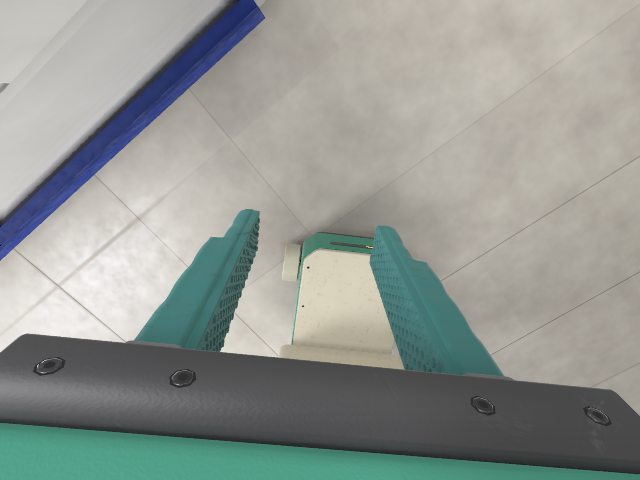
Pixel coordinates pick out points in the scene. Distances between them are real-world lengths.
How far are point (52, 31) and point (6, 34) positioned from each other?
40 mm

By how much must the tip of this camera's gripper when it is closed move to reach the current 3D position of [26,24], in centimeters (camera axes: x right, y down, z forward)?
(-23.0, -16.9, 8.0)

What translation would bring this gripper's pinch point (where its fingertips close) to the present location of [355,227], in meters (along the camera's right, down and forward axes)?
(0.133, -0.045, 1.135)

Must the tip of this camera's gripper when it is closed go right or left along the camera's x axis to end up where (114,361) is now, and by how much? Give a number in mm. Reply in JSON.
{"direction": "left", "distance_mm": 37}

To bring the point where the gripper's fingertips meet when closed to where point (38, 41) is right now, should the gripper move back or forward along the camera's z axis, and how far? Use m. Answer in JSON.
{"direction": "forward", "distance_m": 0.106}

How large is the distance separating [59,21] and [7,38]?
4.4 cm

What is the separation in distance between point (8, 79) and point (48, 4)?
0.295ft

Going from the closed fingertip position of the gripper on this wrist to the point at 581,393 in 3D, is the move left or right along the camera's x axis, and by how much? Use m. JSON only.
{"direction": "right", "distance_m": 0.059}

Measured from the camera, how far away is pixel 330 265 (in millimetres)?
1156

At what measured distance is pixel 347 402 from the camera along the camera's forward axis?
68 millimetres

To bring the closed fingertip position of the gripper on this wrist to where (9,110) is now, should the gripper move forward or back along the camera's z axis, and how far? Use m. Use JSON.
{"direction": "forward", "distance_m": 0.360}

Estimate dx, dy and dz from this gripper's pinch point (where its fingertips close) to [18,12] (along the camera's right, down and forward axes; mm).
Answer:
(-224, -169, 65)

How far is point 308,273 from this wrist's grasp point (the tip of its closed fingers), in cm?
96.4

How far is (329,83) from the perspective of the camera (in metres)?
1.158

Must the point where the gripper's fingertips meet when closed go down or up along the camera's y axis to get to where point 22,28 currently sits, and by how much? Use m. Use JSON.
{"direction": "up", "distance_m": 0.166}

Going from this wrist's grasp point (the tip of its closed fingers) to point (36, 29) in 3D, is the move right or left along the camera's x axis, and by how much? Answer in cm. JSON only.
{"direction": "left", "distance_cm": 23.2}

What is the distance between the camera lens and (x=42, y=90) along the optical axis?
58.7 centimetres

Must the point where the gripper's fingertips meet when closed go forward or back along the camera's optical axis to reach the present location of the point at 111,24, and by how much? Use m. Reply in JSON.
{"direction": "forward", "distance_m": 0.356}

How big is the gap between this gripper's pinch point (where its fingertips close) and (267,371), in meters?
0.138

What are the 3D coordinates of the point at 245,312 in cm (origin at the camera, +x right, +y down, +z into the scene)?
(-30.1, 29.3, 147.3)
